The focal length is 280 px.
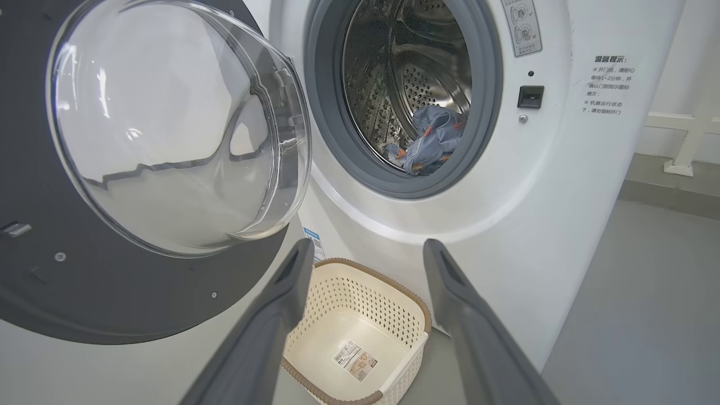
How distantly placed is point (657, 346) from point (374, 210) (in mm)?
559

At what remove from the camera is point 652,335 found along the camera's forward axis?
0.475 meters

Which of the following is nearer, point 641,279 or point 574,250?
point 574,250

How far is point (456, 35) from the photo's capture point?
0.583m

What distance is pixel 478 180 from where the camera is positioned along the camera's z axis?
35.0 centimetres

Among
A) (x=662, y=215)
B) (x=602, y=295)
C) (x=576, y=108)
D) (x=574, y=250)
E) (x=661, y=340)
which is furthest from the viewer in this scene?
(x=662, y=215)

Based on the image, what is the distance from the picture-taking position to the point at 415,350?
14.72 inches

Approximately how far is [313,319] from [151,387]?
33.3cm

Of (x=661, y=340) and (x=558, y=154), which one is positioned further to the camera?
(x=661, y=340)

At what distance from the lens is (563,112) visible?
24.8 cm

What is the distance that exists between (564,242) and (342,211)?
1.213 ft

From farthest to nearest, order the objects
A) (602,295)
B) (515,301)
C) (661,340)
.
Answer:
(602,295) > (661,340) > (515,301)

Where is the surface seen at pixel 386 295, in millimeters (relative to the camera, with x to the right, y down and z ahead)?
(51, 179, 530)

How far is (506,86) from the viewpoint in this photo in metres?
0.282

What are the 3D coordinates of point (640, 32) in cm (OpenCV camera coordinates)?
(20.6, -12.5, 18.8)

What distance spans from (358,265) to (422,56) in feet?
1.646

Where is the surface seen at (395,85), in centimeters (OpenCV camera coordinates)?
(9.0, -29.4, 69.2)

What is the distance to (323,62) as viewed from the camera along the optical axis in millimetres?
456

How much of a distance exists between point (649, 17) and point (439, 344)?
53.2 centimetres

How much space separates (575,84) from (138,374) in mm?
841

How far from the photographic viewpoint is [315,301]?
59.2 cm

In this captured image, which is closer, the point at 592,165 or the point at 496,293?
the point at 592,165

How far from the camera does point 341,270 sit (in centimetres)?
58.9
